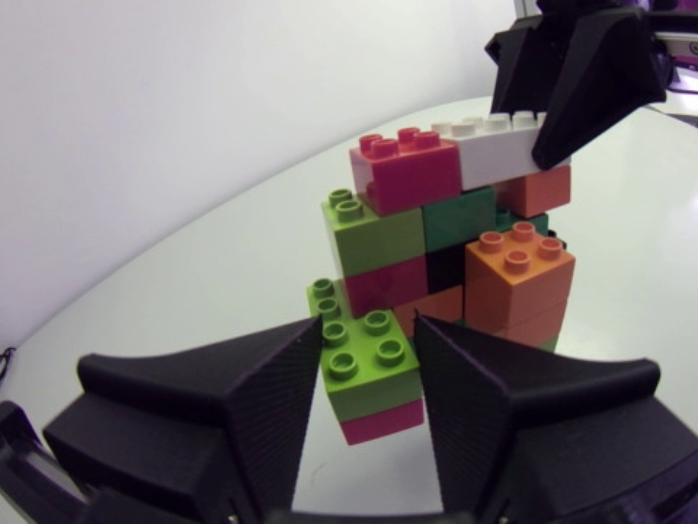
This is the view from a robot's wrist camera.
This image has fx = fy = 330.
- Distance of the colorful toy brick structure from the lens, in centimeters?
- About 11.4 cm.
